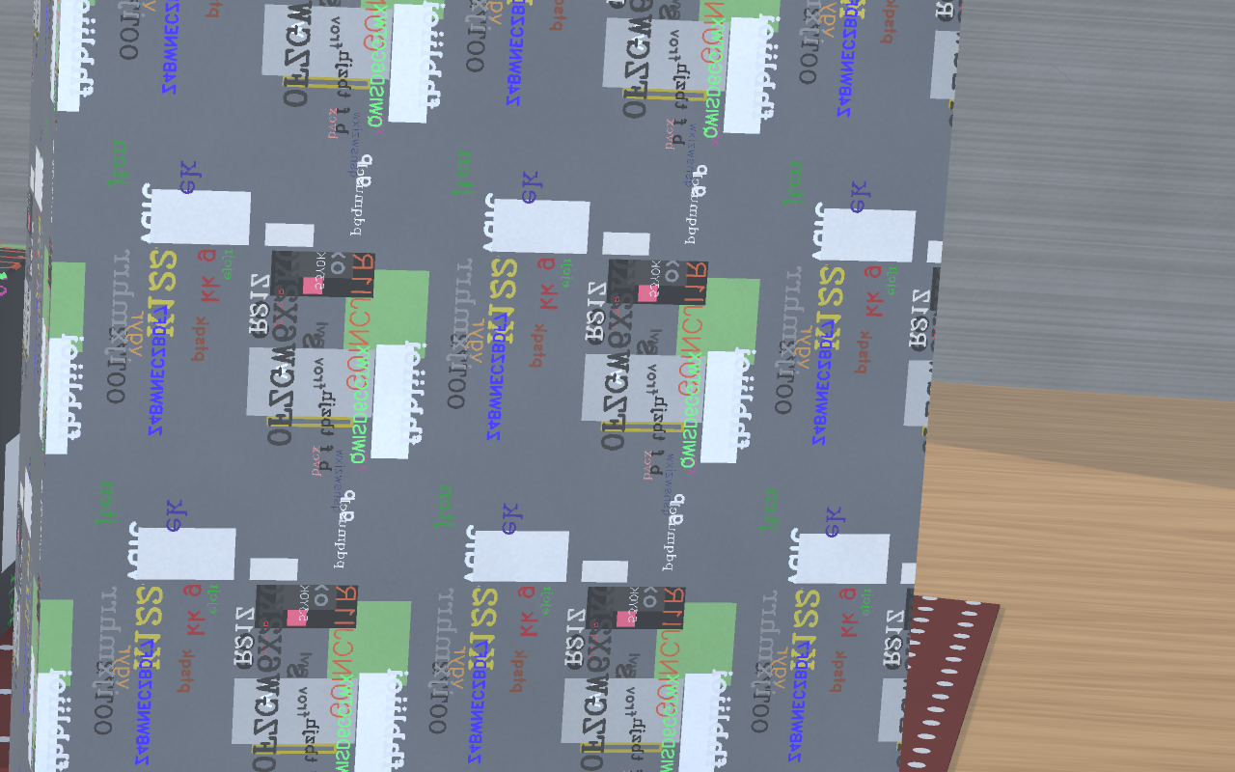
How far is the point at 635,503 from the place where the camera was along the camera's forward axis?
68.7 centimetres

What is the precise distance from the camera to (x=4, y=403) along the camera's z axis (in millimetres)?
903

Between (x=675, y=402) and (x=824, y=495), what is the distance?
0.033m

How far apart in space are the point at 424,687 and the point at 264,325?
72mm

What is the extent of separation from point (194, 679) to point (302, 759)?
0.97 inches

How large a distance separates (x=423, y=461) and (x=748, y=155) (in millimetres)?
78

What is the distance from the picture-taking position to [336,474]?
674mm

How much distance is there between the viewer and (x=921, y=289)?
690mm

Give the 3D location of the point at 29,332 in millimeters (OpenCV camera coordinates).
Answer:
(-107, -10, 704)

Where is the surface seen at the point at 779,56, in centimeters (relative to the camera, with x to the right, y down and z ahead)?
(2.8, -5.8, 67.5)

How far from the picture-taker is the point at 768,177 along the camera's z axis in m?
0.679

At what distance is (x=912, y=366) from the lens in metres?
0.693

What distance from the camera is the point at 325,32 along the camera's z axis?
2.156ft

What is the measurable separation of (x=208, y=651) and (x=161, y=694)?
1.1 cm

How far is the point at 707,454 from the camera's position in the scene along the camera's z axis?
0.688 metres

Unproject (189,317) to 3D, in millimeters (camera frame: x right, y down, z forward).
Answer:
(-73, -12, 663)

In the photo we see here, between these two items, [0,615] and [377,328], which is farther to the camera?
[0,615]

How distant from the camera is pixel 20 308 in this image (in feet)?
2.990

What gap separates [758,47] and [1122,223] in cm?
74.3

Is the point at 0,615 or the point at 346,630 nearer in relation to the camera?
the point at 346,630

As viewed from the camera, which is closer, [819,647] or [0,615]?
[819,647]
